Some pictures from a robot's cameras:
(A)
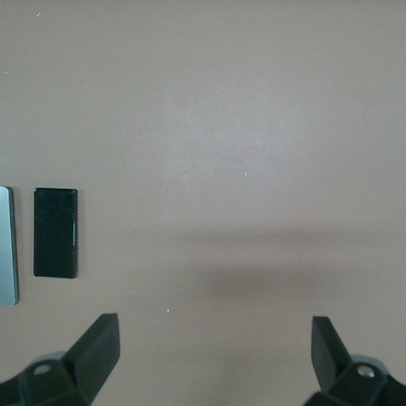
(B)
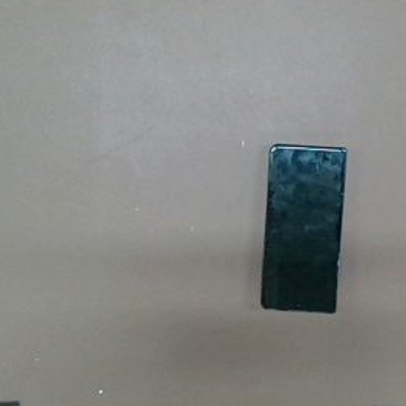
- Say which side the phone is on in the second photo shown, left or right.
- right
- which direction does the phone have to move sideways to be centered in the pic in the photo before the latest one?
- right
